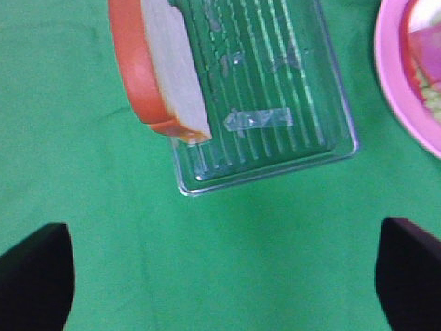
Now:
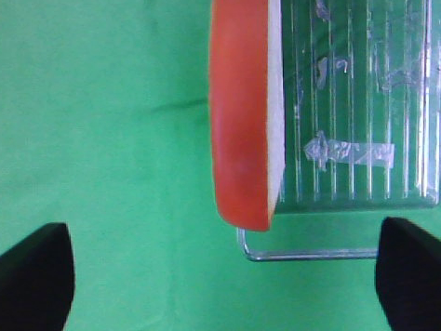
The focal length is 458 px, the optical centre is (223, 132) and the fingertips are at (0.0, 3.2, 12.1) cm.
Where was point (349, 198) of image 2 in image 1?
[266, 156]
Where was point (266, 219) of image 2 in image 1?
[167, 113]
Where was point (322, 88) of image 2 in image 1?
[227, 78]
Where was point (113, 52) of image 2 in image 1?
[73, 79]
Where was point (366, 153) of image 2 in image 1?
[270, 117]
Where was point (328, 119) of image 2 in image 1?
[237, 99]
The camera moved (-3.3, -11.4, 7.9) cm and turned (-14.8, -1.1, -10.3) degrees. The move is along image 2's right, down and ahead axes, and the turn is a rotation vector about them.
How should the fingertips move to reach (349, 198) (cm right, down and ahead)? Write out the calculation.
Match in image 1: (266, 156)
Lens distortion: small
Corrected for the turn = (266, 156) rotated by (14.8, 1.1, 10.3) degrees = (281, 45)
Parallax in y = 45 - 198 = -153 px
Pixels from centre = 45 - 132 = -87 px
Depth = (focal length * move down - pixels from centre * move ahead) / parallax = (458 * (-11.4) - (-87) * 7.9) / (-153) = (-5221.2 - (-687.3)) / (-153) = -4533.9 / (-153) = 29.6 cm
Right of the camera = (x - centre x) * depth / focal length = (349 - 223) * 29.6 / 458 = 8.1 cm
Down from the camera = (y - centre y) * depth / focal length = (198 - 132) * 29.6 / 458 = 4.3 cm
Offset = (right, down, depth) - fingertips = (8.1, 4.3, 29.6) - (0.0, 3.2, 12.1) = (8.1, 1.1, 17.5) cm
Between the fingers? no
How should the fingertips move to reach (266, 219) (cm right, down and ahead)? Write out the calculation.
Match in image 1: (167, 113)
Lens distortion: small
Corrected for the turn = (167, 113) rotated by (14.8, 1.1, 10.3) degrees = (189, -18)
Parallax in y = -18 - 219 = -237 px
Pixels from centre = -18 - 132 = -150 px
Depth = (focal length * move down - pixels from centre * move ahead) / parallax = (458 * (-11.4) - (-150) * 7.9) / (-237) = (-5221.2 - (-1185)) / (-237) = -4036.2 / (-237) = 17.0 cm
Right of the camera = (x - centre x) * depth / focal length = (266 - 223) * 17.0 / 458 = 1.6 cm
Down from the camera = (y - centre y) * depth / focal length = (219 - 132) * 17.0 / 458 = 3.2 cm
Offset = (right, down, depth) - fingertips = (1.6, 3.2, 17.0) - (0.0, 3.2, 12.1) = (1.6, 0.0, 4.9) cm
Between the fingers? no
